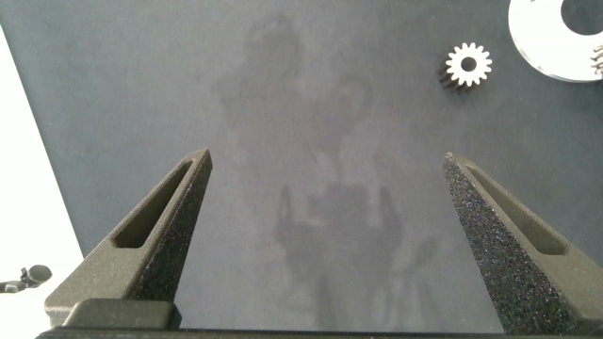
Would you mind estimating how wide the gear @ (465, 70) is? 3.8 cm
